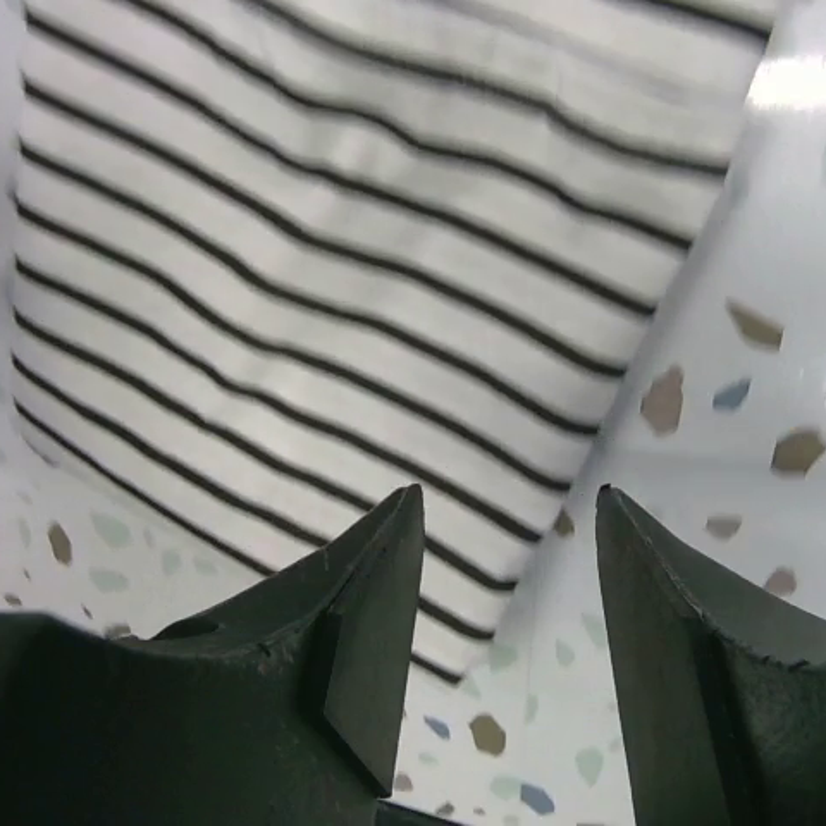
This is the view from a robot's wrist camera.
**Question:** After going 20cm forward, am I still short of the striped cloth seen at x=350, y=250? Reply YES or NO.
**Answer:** NO

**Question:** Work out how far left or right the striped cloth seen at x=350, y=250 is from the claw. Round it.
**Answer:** 5cm left, approximately.

